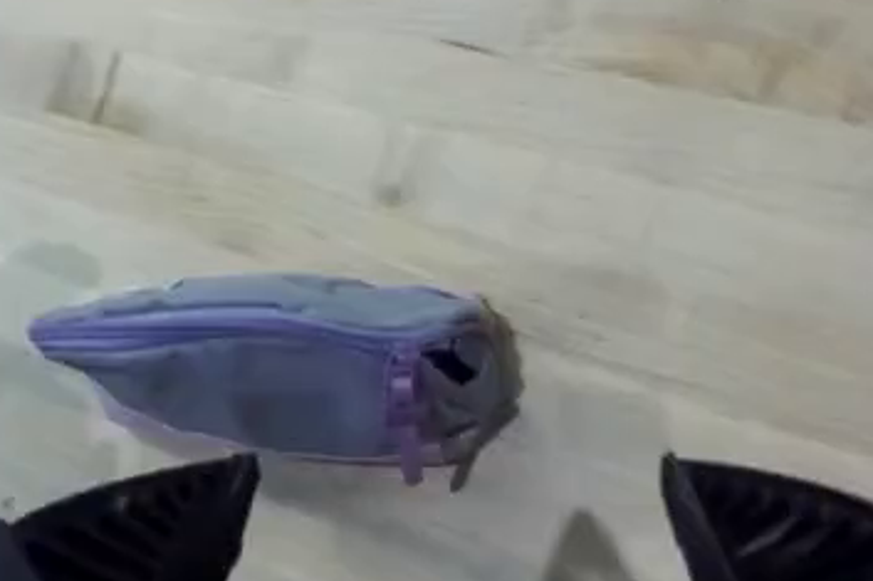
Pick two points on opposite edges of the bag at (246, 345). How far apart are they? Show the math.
Real span ≈ 20.3 cm
Edge pixels: (76, 306), (512, 407)
Span in the image = √((512 - 76)² + (407 - 306)²) = 448 px
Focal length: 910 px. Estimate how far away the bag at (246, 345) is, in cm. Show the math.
Depth = focal length × real span / span in the image = 910 × 20.3 / 448 = 41.2 cm
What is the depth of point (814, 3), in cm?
40.7
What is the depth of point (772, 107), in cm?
40.6
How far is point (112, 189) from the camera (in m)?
0.521
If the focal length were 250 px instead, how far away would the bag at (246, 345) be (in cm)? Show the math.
Depth = focal length × real span / span in the image = 250 × 20.3 / 448 = 11.3 cm
